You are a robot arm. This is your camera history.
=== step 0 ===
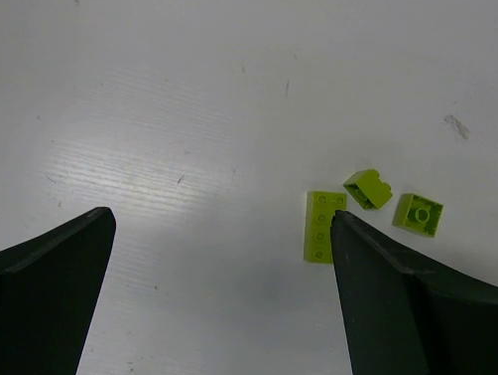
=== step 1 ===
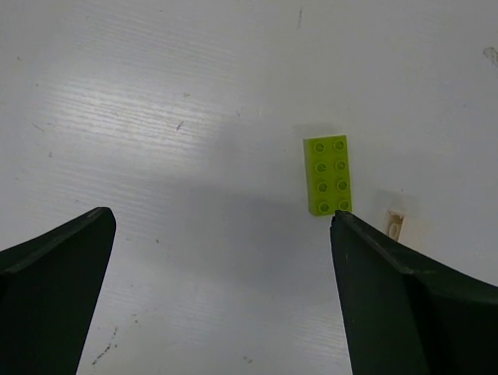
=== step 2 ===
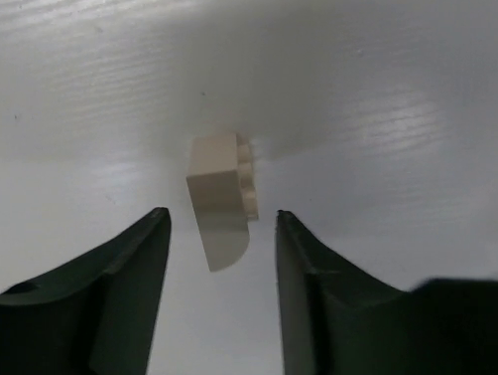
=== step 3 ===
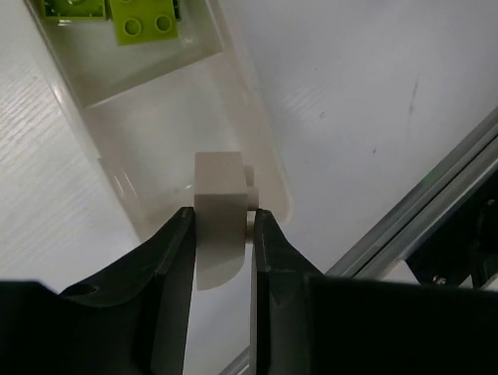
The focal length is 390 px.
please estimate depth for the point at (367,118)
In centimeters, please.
31.9 cm or so.
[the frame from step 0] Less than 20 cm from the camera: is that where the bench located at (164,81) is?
No.
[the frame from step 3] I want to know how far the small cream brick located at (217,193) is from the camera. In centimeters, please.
The small cream brick located at (217,193) sits about 13.3 cm away.
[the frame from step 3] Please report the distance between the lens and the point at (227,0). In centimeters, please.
I'd say 25.0 cm.
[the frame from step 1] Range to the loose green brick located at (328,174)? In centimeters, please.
It's about 31.8 cm away.
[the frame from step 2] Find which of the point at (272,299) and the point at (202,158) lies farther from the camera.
It's the point at (272,299).
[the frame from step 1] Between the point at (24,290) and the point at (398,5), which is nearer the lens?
The point at (24,290) is closer to the camera.
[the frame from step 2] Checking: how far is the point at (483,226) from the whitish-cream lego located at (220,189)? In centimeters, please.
Somewhere around 13.6 cm.
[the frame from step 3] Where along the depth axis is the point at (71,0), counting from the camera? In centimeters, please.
Depth: 19.6 cm.
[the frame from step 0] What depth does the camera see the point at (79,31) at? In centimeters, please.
I'd say 35.3 cm.
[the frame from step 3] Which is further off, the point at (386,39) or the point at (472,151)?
Farther: the point at (472,151)
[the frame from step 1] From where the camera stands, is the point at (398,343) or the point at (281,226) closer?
It looks like the point at (398,343) is nearer.
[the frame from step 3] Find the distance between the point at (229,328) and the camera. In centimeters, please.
Looks like 33.3 cm.
